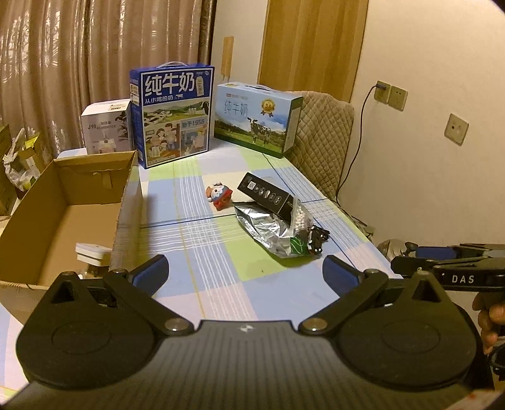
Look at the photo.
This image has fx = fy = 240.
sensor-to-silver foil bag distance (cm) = 44.6
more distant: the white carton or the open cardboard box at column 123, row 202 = white carton
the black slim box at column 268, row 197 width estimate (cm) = 4.8
